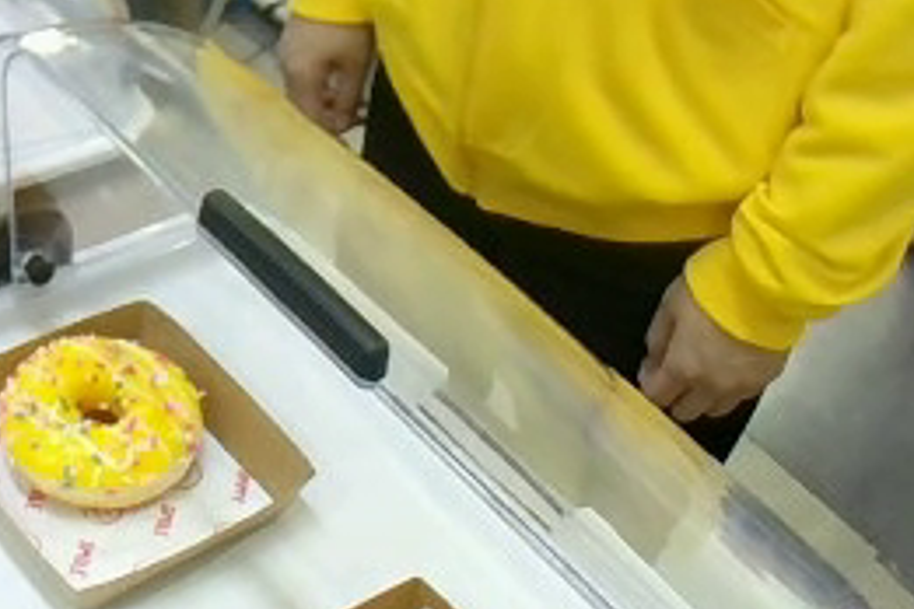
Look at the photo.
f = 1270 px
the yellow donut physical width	8.9 cm
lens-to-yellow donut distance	58.6 cm
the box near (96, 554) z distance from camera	55.4 cm
